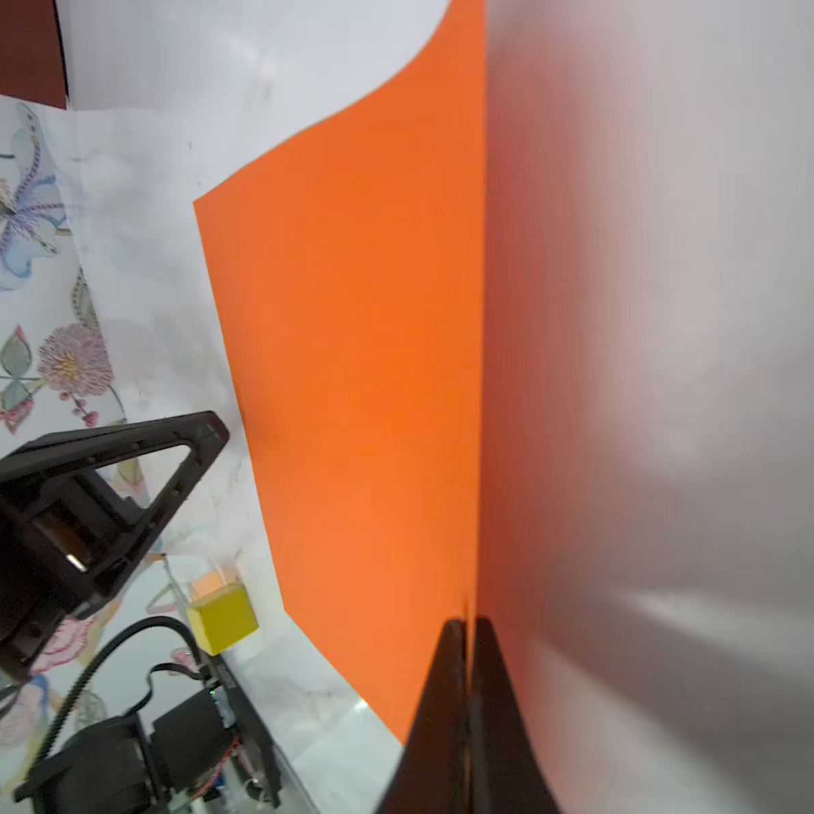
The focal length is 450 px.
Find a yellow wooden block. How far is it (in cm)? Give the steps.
Pixel: (219, 614)
Edge pixels: (210, 593), (235, 643)
Size in the image = √((235 - 210)² + (643 - 593)²) = 56 px
Physical size ≈ 3.5 cm
Distance from the camera = focal length · physical size / size in the image = 450 · 3.5 / 56 = 28.1 cm
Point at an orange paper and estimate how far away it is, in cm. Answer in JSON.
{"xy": [341, 230], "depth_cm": 11.5}
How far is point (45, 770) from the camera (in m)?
0.356
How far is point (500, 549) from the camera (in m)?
0.103
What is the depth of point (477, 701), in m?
0.070
